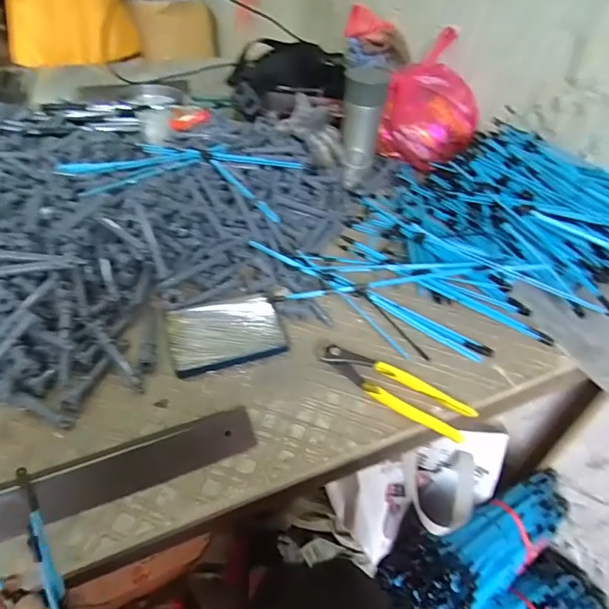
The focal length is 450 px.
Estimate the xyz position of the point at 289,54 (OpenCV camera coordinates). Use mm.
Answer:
(-36, -595, 1061)

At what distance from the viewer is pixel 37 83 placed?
38.67 inches

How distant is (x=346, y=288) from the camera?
543 mm

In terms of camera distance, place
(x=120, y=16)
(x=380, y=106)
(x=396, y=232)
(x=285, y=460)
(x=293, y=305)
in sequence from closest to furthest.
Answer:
(x=285, y=460) → (x=293, y=305) → (x=396, y=232) → (x=380, y=106) → (x=120, y=16)

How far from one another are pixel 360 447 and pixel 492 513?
1.452 ft

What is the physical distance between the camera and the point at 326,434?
1.416ft

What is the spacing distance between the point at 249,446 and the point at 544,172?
55.0cm

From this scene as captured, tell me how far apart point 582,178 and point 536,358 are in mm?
271

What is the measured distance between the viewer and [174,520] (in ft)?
1.195

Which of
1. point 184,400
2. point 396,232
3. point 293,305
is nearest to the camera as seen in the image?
point 184,400

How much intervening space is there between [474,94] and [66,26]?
1.520 meters

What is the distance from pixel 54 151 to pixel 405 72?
62.8cm

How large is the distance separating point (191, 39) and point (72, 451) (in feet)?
6.723

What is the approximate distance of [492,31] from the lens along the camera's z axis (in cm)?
74.1

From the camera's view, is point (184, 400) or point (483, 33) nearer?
point (184, 400)

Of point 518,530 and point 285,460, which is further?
point 518,530

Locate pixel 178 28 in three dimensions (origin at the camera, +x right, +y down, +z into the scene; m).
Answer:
(-0.538, -1.182, 1.909)

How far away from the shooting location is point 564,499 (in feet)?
2.690

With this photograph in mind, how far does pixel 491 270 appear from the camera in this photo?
0.569 metres

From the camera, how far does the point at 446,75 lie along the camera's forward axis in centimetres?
81.4

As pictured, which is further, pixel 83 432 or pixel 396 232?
pixel 396 232

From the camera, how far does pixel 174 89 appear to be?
1006mm

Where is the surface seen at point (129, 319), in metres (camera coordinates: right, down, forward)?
(-0.204, 0.018, 0.522)
